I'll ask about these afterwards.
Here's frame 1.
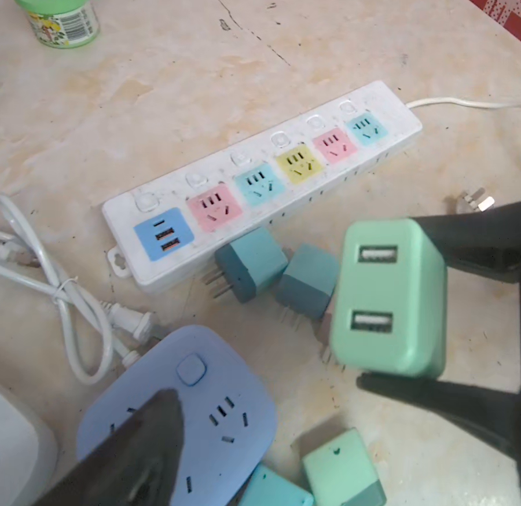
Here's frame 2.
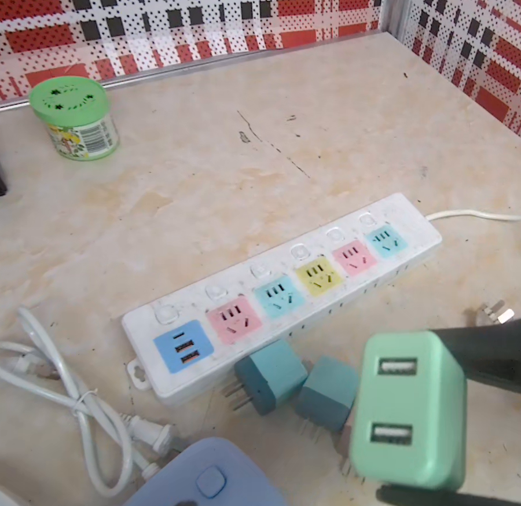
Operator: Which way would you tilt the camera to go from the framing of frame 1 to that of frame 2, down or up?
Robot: up
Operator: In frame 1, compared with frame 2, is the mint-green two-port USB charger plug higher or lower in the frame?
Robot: higher
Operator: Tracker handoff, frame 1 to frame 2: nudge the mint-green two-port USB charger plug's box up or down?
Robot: down
